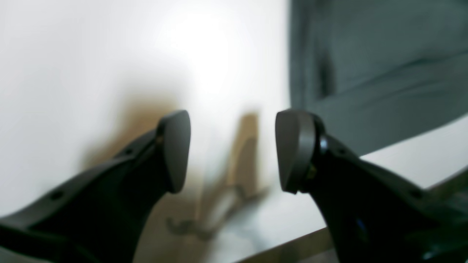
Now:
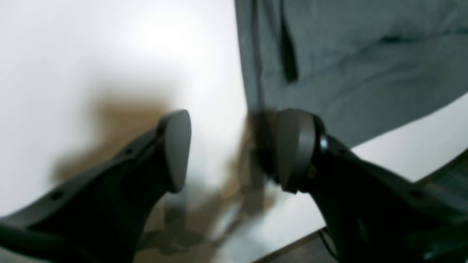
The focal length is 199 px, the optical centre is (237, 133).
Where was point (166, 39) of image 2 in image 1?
[231, 71]
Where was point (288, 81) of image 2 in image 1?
[323, 96]
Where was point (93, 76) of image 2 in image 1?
[182, 98]
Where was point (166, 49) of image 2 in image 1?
[231, 77]
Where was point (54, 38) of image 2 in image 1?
[161, 74]
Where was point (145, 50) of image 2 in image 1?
[216, 79]
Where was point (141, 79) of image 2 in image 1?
[212, 99]
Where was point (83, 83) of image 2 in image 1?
[175, 103]
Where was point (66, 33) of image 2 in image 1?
[168, 70]
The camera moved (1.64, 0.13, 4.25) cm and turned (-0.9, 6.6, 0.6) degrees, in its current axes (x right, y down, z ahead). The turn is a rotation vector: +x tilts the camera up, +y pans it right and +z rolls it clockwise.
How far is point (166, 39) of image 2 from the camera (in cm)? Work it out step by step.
In image 1: (231, 71)
Lens distortion: small
With the camera's turn undone = (231, 71) rotated by (0.9, -6.6, -0.6) degrees = (207, 67)
Disparity in x = 207 - 166 = 41 px
Pixels from centre = 207 - 237 = -30 px
Depth = (focal length * move right - pixels from centre * move ahead) / disparity = (199 * 1.64 - (-30) * 4.25) / 41 = (326.36 - (-127.5)) / 41 = 453.86 / 41 = 11.1 cm
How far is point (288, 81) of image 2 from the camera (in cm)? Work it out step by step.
In image 1: (323, 96)
Lens distortion: small
With the camera's turn undone = (323, 96) rotated by (0.9, -6.6, -0.6) degrees = (297, 94)
Disparity in y = 94 - 81 = 13 px
Pixels from centre = 94 - 133 = -39 px
Depth = (focal length * move down - pixels from centre * move ahead) / disparity = (199 * 0.13 - (-39) * 4.25) / 13 = (25.87 - (-165.75)) / 13 = 191.62 / 13 = 14.7 cm
